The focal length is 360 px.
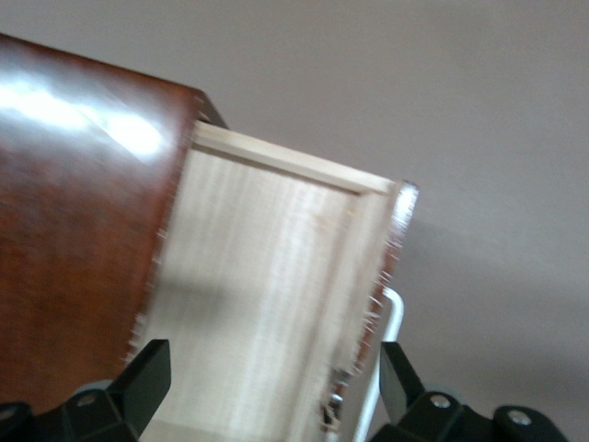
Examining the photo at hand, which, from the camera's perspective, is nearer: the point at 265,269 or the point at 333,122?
the point at 265,269

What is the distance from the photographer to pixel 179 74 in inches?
16.36

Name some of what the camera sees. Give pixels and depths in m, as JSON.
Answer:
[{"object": "handle", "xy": [390, 322], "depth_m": 0.291}, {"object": "tray", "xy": [267, 276], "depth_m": 0.306}]

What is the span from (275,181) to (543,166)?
1.144 feet

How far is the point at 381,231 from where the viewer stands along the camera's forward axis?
25.7 centimetres

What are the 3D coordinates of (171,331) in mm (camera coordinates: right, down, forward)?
(-106, 90, 301)

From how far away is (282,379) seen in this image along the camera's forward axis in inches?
12.24

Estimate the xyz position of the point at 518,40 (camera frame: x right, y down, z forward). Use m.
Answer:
(0.269, -0.225, 0.429)

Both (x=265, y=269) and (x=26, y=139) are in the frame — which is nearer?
(x=26, y=139)

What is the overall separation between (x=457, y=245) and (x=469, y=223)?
0.031 m

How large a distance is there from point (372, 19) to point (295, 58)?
0.337ft

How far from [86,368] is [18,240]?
0.283ft

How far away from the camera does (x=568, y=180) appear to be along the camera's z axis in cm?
43.6

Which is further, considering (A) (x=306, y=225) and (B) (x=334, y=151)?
(B) (x=334, y=151)

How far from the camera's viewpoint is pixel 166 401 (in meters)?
0.303

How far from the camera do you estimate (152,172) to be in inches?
8.31

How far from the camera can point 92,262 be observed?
0.694 ft

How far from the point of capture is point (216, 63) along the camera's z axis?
16.42 inches
